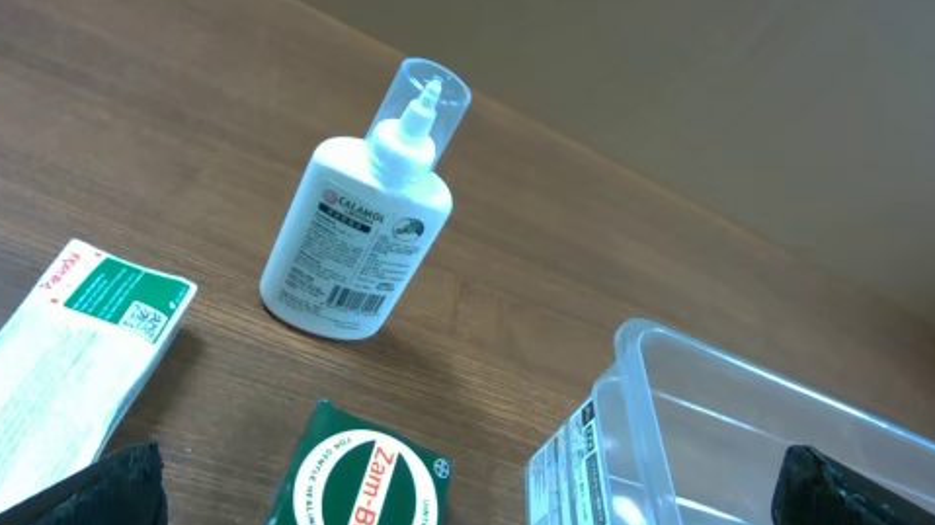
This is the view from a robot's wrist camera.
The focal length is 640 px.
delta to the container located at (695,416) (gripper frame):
4 inches right, 5 inches down and 6 inches forward
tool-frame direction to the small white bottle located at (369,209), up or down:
down
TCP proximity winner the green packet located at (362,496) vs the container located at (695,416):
the green packet
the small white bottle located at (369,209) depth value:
10 inches
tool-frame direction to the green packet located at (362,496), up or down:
down
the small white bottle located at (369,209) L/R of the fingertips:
left
